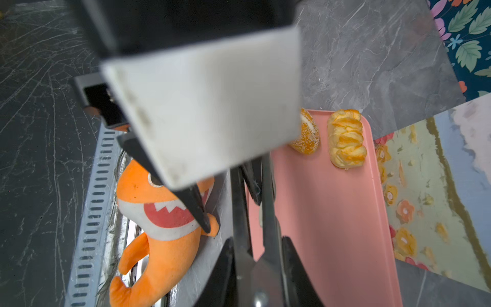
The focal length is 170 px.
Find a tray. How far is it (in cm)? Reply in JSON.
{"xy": [330, 204], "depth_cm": 33.0}
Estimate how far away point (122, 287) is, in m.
0.221
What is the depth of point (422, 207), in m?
0.262
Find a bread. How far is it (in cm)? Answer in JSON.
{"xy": [345, 127], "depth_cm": 33.1}
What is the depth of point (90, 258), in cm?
26.1
